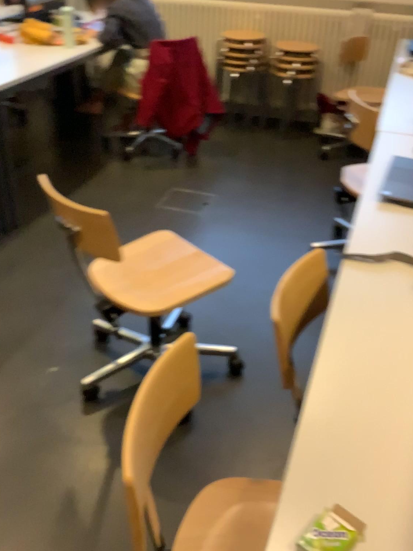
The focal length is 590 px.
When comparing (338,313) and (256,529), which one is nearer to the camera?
(256,529)

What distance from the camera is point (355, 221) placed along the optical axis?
1.68m

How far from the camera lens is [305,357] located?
7.51 feet

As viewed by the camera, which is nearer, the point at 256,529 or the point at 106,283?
the point at 256,529

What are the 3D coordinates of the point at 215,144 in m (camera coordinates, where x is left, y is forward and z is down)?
(-0.07, 4.33, -0.96)

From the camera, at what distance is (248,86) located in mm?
4745

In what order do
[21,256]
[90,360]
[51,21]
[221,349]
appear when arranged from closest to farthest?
1. [221,349]
2. [90,360]
3. [21,256]
4. [51,21]

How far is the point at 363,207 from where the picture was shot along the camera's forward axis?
1733 millimetres

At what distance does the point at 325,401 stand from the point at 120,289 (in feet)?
3.26

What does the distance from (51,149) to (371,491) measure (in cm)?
363

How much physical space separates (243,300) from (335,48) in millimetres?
2733

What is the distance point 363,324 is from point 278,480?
49 cm

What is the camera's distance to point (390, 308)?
1.27 m

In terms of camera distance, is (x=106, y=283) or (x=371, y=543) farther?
(x=106, y=283)

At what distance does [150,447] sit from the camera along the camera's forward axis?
94cm

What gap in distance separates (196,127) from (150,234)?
1980 millimetres

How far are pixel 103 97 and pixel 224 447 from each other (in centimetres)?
288

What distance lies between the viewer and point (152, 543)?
134cm

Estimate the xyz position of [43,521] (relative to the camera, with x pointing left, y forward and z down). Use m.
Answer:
(0.45, 1.61, 0.68)

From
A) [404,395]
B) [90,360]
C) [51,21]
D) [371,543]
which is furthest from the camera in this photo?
[51,21]

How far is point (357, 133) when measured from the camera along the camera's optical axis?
256 centimetres

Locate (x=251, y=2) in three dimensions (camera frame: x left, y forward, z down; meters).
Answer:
(-0.34, 4.46, -2.07)

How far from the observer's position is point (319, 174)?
386 centimetres
